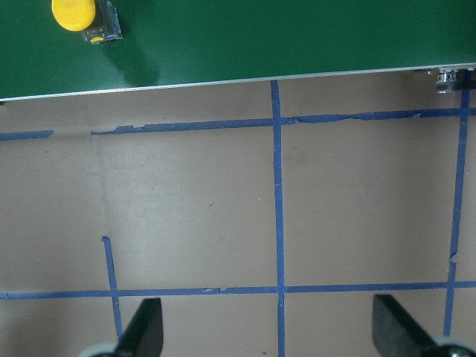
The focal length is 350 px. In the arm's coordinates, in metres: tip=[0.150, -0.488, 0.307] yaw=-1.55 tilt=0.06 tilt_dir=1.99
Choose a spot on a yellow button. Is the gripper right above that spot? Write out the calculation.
Yellow button: pixel (75, 15)
Going straight down, the gripper lands at: (260, 190)
Offset right in the image: about -0.172 m
Offset up in the image: about 0.191 m
Image right, in the arm's axes = (cos(yaw), sin(yaw)) = (cos(-1.55), sin(-1.55)) = (0.021, -1.000)
Image up, in the arm's axes = (-sin(yaw), cos(yaw)) = (1.000, 0.021)
Move = offset right * image right + offset up * image up = -0.172 * (0.021, -1.000) + 0.191 * (1.000, 0.021) = (0.187, 0.176) m
Target = tip + move = (0.150, -0.488) + (0.187, 0.176) = (0.337, -0.312) m
Length of the move = sqrt(0.187^2 + 0.176^2) = 0.257 m
Lined up (within 0.02 m)? 0.257 >= 0.02, so no
